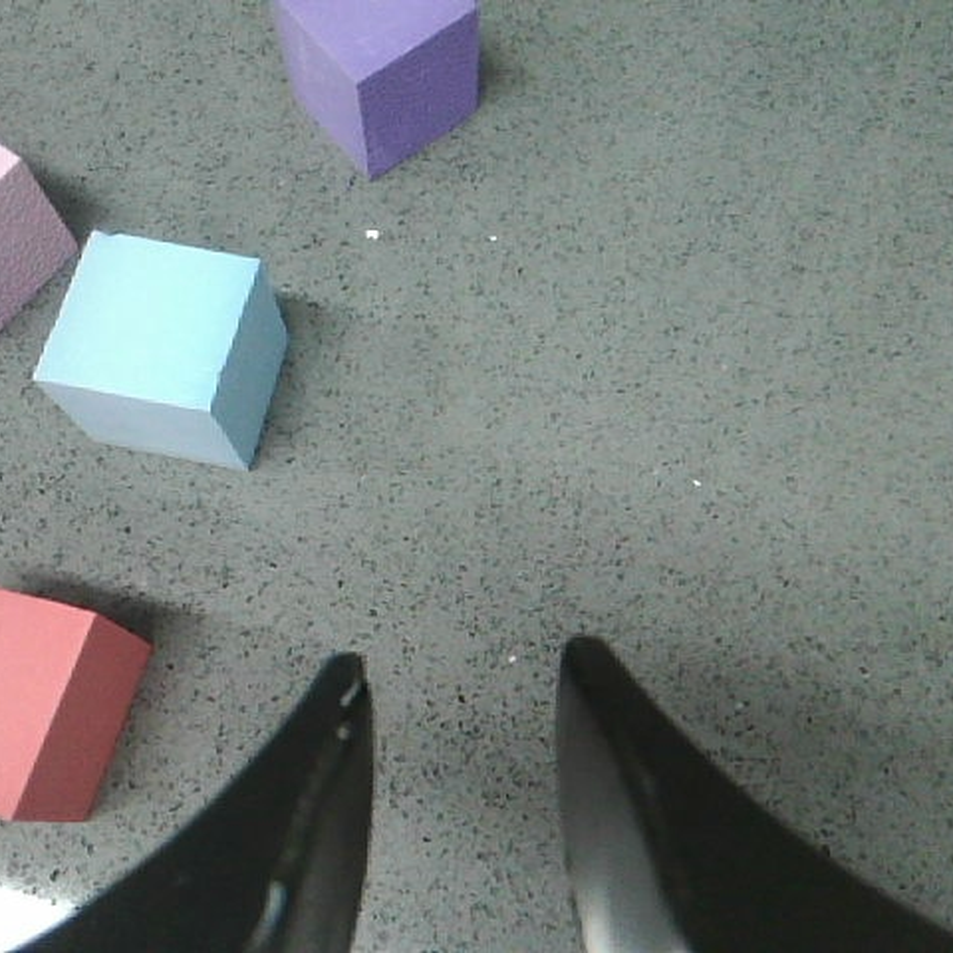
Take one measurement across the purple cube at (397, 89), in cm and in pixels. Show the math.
Actual span ~ 7.9 cm
Edge pixels: (294, 89), (477, 89)
Span in pixels = 477 - 294 = 183 px
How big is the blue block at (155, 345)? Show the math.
Actual span ~ 8.2 cm
Edge pixels: (56, 325), (278, 370)
Span in pixels = sqrt((278 - 56)**2 + (370 - 325)**2) = 227 px
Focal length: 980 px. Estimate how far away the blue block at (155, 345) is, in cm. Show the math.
Distance = focal length * actual span / span in pixels = 980 * 8.2 / 227 = 35.4 cm
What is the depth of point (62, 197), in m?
0.42
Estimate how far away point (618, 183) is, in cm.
42.7
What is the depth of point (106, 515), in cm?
37.1
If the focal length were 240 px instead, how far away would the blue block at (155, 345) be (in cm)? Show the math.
Distance = focal length * actual span / span in pixels = 240 * 8.2 / 227 = 8.7 cm
